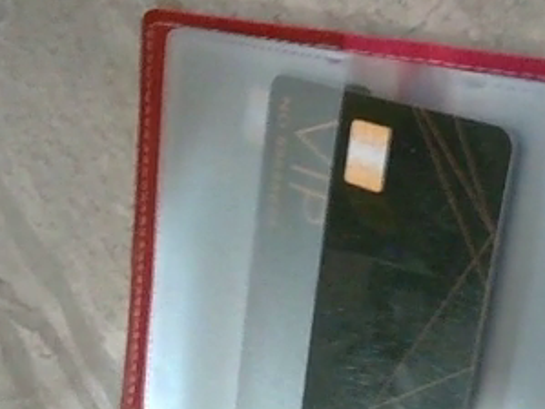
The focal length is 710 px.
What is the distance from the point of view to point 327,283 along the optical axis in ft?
0.46

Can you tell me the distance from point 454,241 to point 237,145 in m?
0.06

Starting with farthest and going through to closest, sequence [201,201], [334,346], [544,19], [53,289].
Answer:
[53,289] → [201,201] → [334,346] → [544,19]

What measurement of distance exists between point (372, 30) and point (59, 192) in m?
0.12

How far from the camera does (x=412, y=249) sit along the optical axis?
124 mm

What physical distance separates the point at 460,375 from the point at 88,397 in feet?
0.44

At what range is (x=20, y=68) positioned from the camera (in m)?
0.23

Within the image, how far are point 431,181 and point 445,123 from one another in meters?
0.01

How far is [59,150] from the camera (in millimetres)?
217

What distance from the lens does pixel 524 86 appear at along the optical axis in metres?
0.11

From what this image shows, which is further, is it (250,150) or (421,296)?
(250,150)

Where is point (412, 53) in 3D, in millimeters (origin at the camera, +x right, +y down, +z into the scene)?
(25, -27, 123)

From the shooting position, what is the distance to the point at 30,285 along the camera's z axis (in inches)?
9.35

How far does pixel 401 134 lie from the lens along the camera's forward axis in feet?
0.41

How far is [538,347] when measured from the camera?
0.11 m

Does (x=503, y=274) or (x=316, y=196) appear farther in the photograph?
(x=316, y=196)

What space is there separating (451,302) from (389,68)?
43 millimetres

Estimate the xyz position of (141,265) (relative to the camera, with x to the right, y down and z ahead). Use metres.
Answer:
(-0.033, 0.016, 0.192)

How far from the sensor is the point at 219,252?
16.9 cm

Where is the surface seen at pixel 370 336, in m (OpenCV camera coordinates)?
(0.019, 0.025, 0.134)

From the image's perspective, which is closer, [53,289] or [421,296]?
[421,296]

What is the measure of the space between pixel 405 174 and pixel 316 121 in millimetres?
24

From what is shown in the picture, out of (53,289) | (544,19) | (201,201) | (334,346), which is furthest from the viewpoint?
(53,289)
